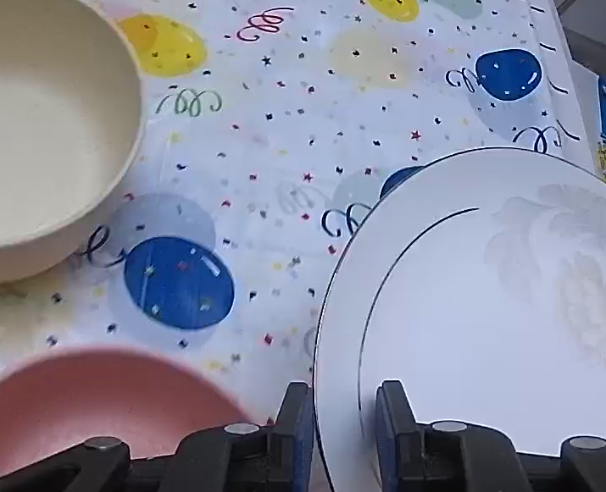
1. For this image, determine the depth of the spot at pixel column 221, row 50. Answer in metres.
0.302 metres
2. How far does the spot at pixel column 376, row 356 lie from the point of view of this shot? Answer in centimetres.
16.8 centimetres
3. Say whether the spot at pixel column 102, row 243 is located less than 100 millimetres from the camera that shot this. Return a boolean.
false
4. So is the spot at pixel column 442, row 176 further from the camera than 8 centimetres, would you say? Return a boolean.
true
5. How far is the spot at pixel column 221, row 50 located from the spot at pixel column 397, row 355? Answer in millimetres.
194 millimetres
